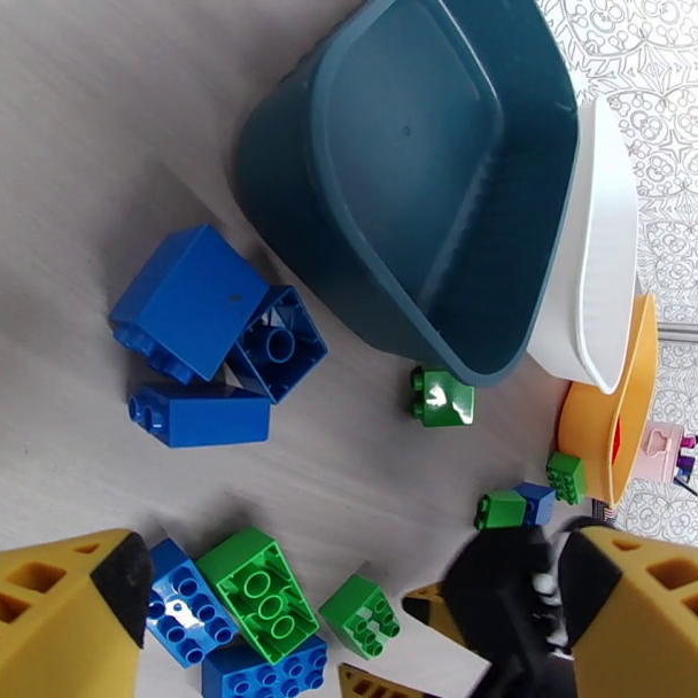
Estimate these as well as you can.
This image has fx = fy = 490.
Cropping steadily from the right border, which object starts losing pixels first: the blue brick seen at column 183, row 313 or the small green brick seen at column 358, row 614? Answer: the small green brick
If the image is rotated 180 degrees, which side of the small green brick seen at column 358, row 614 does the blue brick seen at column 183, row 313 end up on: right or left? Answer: right
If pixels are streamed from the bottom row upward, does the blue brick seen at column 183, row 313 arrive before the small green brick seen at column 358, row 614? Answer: no
